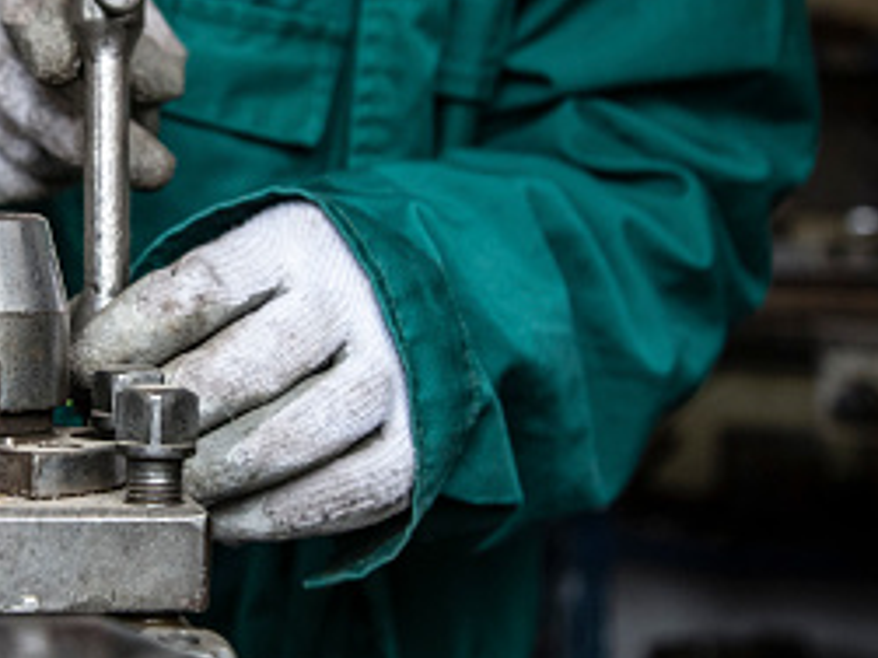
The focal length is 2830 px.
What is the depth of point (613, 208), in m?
0.98
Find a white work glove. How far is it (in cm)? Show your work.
Location: (274, 376)
Edges: (194, 250), (369, 523)
Apparent span = sqrt((369 - 194)**2 + (523 - 250)**2) = 324 px
Physical span ~ 9.6 cm
Depth = focal length * physical span / apparent span = 2830 * 9.6 / 324 = 83.9 cm
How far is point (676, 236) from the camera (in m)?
1.00
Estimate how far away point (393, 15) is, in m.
1.02
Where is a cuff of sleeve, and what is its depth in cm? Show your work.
Location: (418, 351)
Edges: (299, 187), (442, 488)
Apparent span = sqrt((442 - 299)**2 + (488 - 187)**2) = 333 px
Physical span ~ 10.0 cm
Depth = focal length * physical span / apparent span = 2830 * 10.0 / 333 = 85.0 cm
